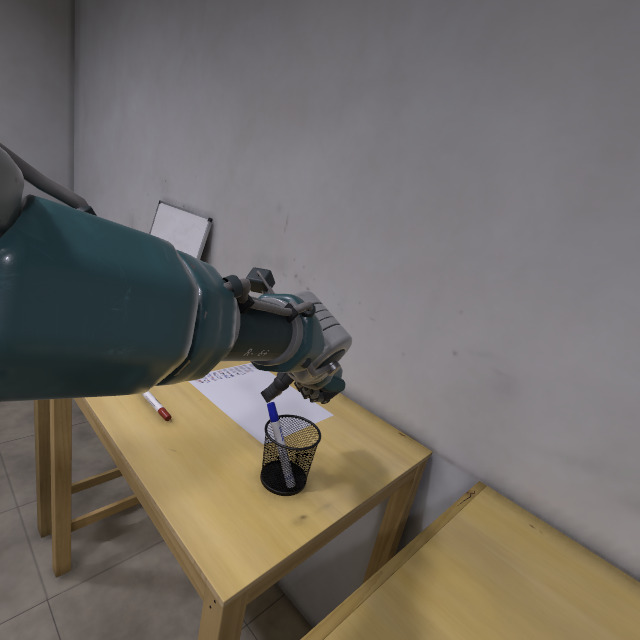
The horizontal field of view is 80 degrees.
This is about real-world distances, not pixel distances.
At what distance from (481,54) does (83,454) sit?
1901mm

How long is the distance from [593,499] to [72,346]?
0.785 m

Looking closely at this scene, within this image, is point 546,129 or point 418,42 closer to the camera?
point 546,129

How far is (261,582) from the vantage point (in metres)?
0.498

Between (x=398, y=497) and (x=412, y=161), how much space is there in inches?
28.30

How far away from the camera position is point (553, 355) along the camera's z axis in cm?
65.0

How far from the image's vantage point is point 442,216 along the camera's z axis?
0.762 meters

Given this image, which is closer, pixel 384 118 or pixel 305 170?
pixel 384 118

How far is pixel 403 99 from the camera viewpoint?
0.797 meters

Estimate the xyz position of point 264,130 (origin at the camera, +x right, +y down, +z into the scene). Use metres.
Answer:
(-0.160, -0.546, 1.101)

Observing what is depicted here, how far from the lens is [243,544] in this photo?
0.520m

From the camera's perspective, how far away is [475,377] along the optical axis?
0.745 m

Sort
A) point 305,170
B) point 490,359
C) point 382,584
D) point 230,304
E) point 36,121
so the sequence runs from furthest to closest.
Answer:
point 36,121 > point 305,170 > point 490,359 > point 382,584 > point 230,304

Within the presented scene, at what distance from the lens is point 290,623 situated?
1148 millimetres

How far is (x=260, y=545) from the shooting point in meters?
0.524

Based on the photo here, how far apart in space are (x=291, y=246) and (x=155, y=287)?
3.065 feet

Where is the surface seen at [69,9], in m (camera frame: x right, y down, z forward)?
(-1.338, -1.659, 2.043)

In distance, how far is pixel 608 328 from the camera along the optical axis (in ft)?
1.953

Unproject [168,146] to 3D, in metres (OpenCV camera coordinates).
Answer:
(-0.591, -0.677, 1.491)

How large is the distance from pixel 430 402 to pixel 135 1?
76.44 inches

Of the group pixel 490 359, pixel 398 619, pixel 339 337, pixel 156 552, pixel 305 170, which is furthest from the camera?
pixel 156 552

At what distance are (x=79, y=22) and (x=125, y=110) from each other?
0.798 metres

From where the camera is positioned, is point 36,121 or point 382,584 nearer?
point 382,584
